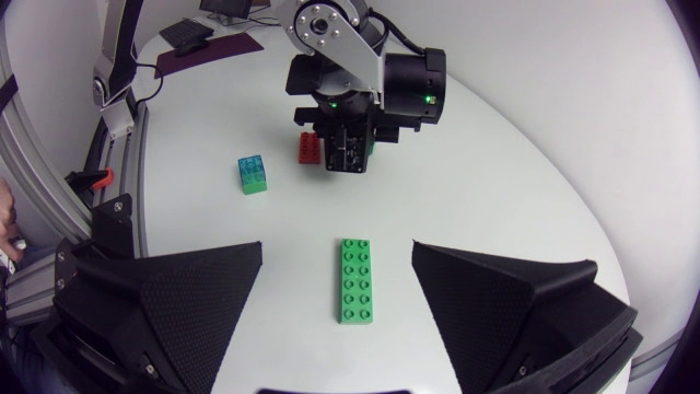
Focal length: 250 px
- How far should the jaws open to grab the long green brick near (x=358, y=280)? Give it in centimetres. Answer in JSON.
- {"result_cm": 3.2}
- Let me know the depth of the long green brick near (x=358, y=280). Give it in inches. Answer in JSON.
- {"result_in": 9.6}
